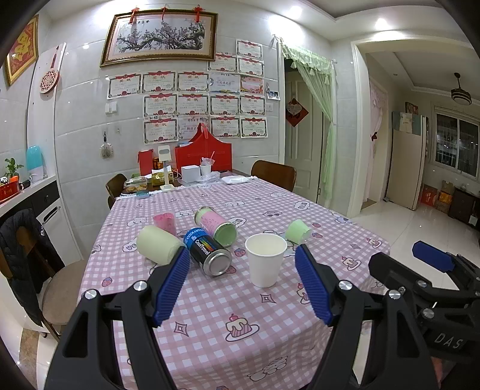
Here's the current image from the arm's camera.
Input: Thinking about the white paper cup at (265, 259), would the pink-and-green can at (215, 223) need to go farther away from the camera or closer to the camera to end up in the same spot?
Output: closer
Input: Is the white paper cup at (265, 259) over 2 cm across? (Y/N)
Output: Y.
Input: Horizontal position check: is the small green cup at (297, 230) right or left of the pink cup at (165, 222) in the image?
Output: right
